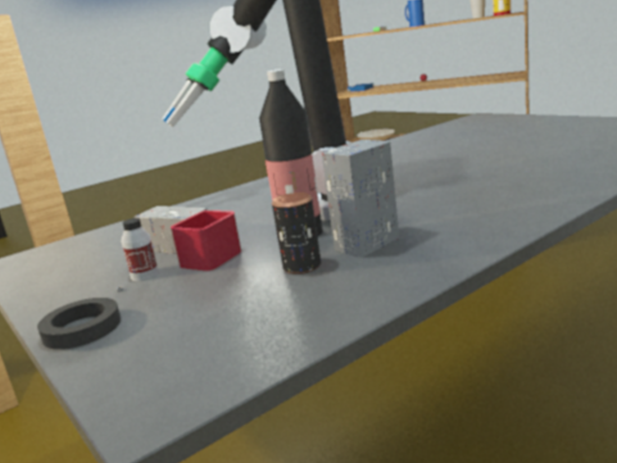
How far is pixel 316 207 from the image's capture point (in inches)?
42.38

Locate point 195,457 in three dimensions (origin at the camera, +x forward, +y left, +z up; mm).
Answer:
(1553, 305, -610)

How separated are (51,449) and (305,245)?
4.022 feet

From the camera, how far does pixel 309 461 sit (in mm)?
1474

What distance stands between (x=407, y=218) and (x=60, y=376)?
2.188 ft

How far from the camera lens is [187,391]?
0.660 m

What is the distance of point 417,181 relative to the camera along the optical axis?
1.351 metres

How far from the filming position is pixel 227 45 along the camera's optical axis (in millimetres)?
1228

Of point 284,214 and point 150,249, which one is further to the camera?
point 150,249

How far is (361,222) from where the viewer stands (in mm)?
944

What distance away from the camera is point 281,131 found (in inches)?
39.70

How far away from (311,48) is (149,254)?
0.483m

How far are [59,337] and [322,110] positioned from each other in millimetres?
618

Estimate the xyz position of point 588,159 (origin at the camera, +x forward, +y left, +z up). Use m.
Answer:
(1.323, -0.655, 0.168)

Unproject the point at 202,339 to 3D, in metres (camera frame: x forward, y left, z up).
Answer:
(0.773, 0.143, -0.145)

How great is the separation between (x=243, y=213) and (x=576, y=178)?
0.729 meters

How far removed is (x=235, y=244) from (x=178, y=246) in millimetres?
101

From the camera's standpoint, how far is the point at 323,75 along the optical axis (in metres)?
1.093

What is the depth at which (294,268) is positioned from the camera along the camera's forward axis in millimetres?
925
